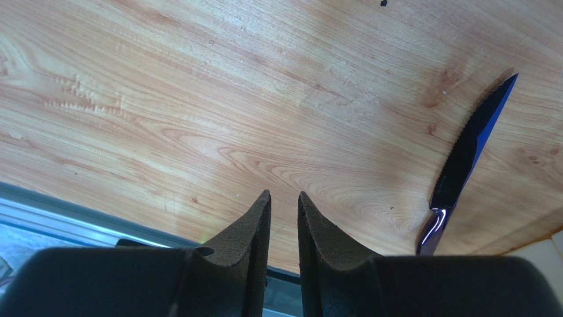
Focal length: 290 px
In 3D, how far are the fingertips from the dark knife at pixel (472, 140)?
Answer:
roughly 0.127m
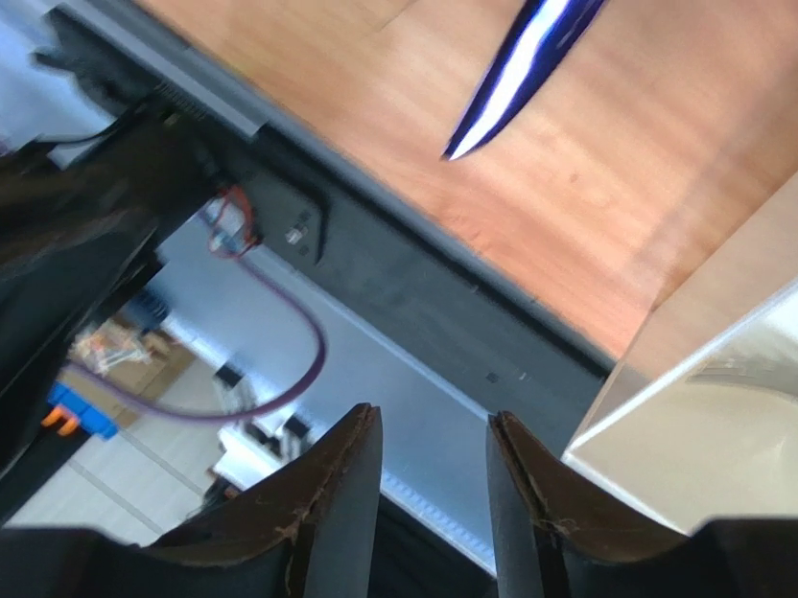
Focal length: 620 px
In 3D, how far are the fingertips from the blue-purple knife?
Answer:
roughly 0.126m
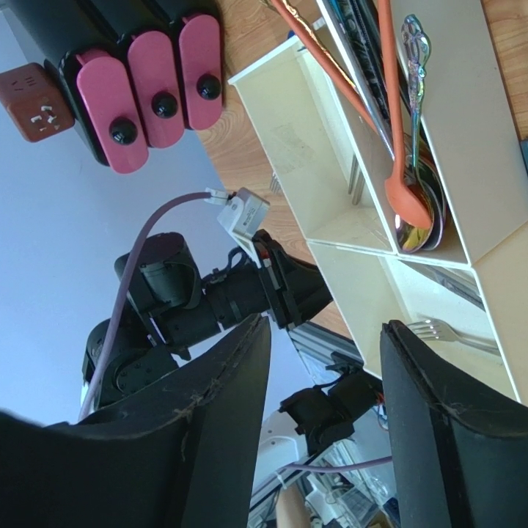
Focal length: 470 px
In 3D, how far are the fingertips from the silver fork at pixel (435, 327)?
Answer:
roughly 0.376m
